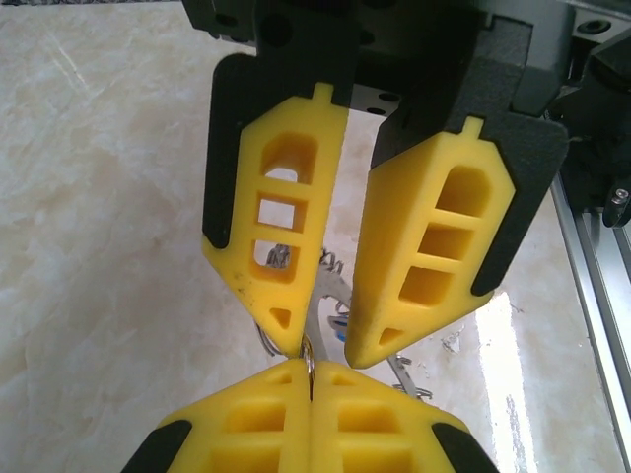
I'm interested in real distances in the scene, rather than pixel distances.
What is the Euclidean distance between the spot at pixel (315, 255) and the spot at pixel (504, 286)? 10.9 in
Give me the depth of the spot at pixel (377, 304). 3.6 in
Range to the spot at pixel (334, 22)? 2.9 in
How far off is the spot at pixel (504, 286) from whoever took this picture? 12.3 in
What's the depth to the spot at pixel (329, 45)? 2.9 in
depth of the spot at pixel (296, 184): 3.2 in
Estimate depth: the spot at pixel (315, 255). 3.4 in
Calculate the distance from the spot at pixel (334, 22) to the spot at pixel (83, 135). 17.6 in
